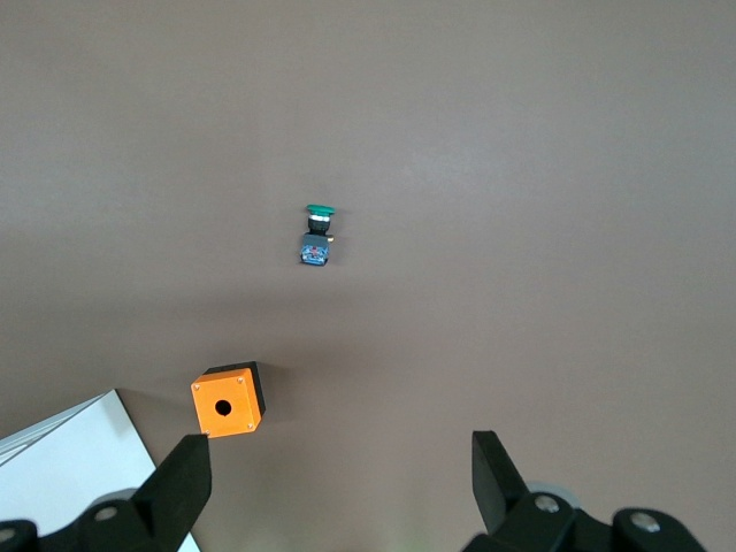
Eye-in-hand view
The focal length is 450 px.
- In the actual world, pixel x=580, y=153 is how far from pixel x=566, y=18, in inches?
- 6.8in
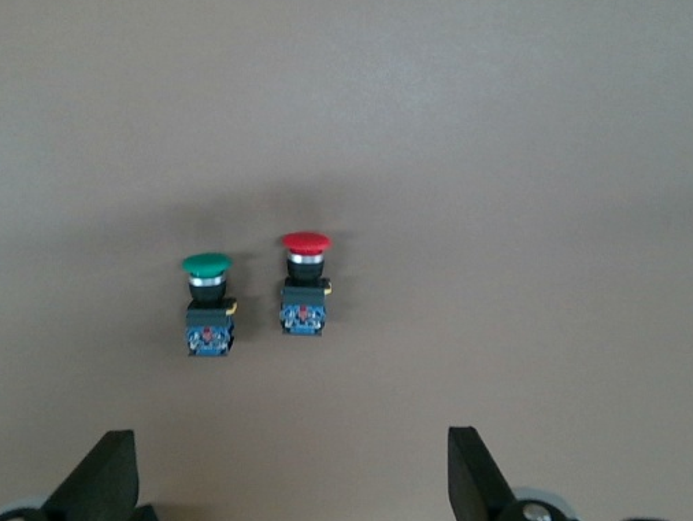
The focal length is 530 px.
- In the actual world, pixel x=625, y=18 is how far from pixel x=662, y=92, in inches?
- 2.6in
